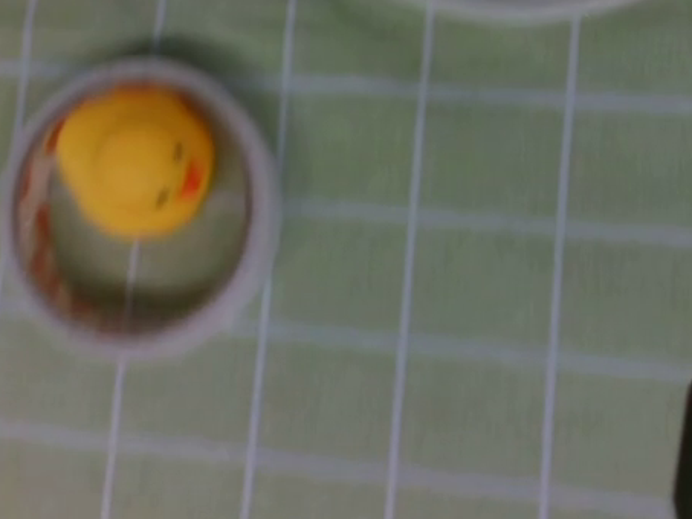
Estimate the distance between the camera and the duck. (in centimetres) Just the number. 28.1
Could you tell me the width of the duck? (in centimetres) Just the number. 5.1
